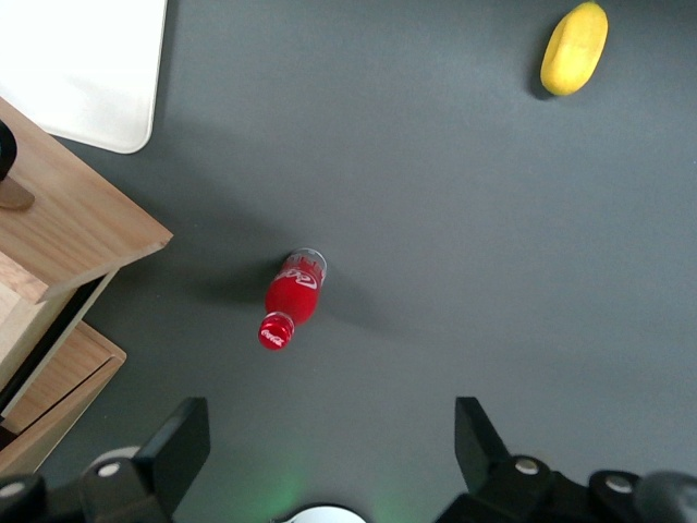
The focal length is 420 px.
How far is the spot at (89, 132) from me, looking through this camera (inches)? ~19.3 in
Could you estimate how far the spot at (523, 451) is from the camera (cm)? ~62.2 cm
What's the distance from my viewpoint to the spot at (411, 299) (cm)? ~55.0 cm
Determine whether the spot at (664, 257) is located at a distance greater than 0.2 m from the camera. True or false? true
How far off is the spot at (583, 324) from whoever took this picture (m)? ~0.557 m
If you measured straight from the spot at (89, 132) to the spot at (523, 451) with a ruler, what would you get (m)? ~0.725 m
